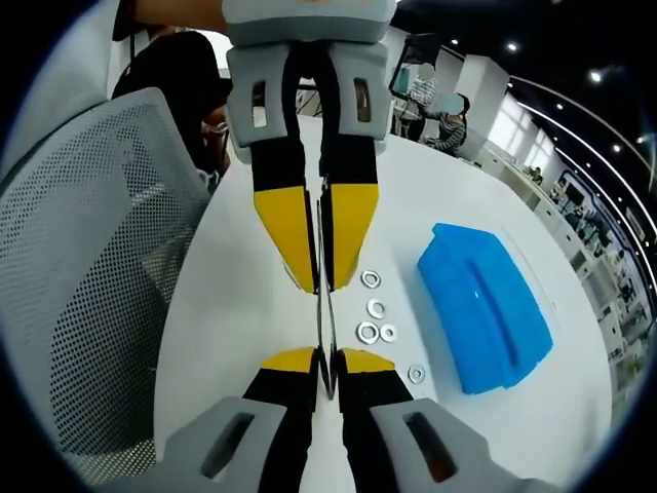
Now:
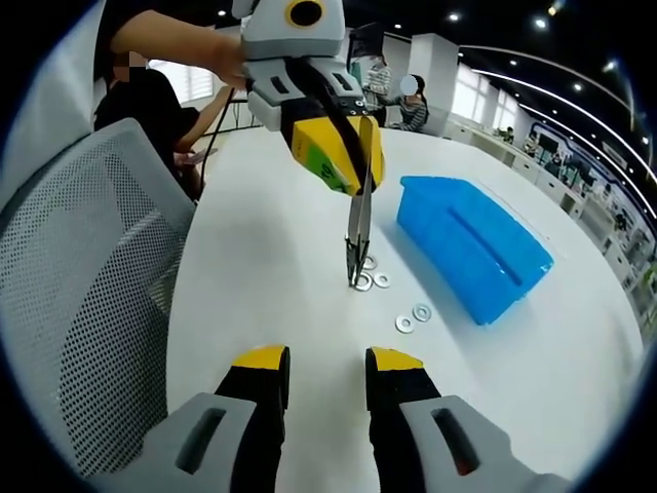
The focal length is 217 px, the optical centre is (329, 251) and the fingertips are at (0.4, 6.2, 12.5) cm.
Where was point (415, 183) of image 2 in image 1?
[446, 232]
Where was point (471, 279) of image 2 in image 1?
[470, 346]
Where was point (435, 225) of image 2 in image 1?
[453, 280]
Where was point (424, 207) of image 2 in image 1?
[447, 259]
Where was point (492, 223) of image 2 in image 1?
[507, 288]
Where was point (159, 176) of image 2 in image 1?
[177, 155]
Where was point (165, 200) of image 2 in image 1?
[180, 181]
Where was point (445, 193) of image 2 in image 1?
[471, 247]
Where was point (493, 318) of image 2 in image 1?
[480, 391]
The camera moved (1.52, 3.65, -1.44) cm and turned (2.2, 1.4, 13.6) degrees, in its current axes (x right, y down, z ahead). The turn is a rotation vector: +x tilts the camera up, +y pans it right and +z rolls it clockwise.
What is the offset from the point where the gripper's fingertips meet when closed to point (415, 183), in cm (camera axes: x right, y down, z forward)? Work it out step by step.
In image 1: (446, 232)
Lens distortion: too large to triangulate
Estimated depth ≈ 21.8 cm
Right of the camera ≈ 9.4 cm
Down from the camera ≈ -7.5 cm
Offset = (right, down, depth) − fingertips = (9.4, -7.5, 21.8) − (0.4, 6.2, 12.5) = (9.0, -13.7, 9.3) cm
Between the fingers? no
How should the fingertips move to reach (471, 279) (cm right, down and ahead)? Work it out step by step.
In image 1: (470, 346)
Lens distortion: too large to triangulate
Estimated depth ≈ 14.9 cm
Right of the camera ≈ 11.6 cm
Down from the camera ≈ 2.4 cm
Offset = (right, down, depth) − fingertips = (11.6, 2.4, 14.9) − (0.4, 6.2, 12.5) = (11.2, -3.8, 2.4) cm
Between the fingers? no
